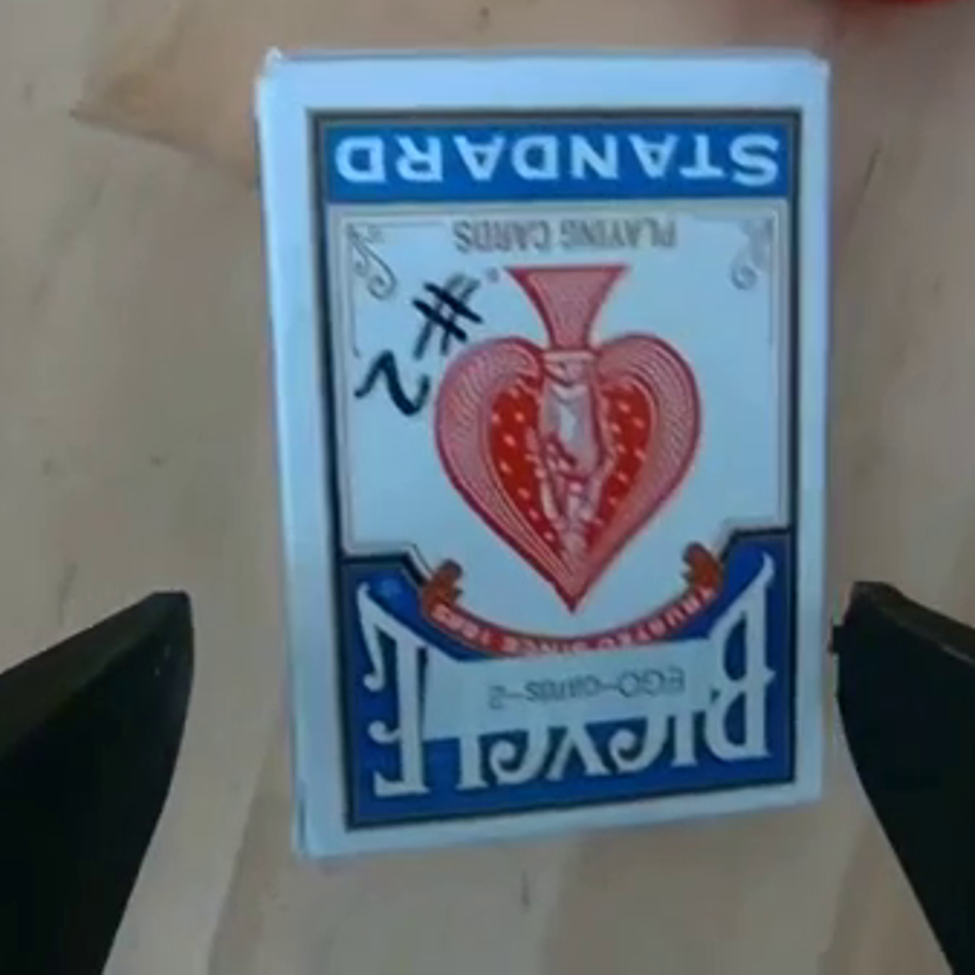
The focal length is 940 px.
alignment move for the blue playing-card pack at [548, 429]? Roughly is fine. Write numbers in words. Zero centimetres to the right / two centimetres up.
Estimate depth: the blue playing-card pack at [548, 429]. Roughly is fine. Write numbers in words. Eleven centimetres.
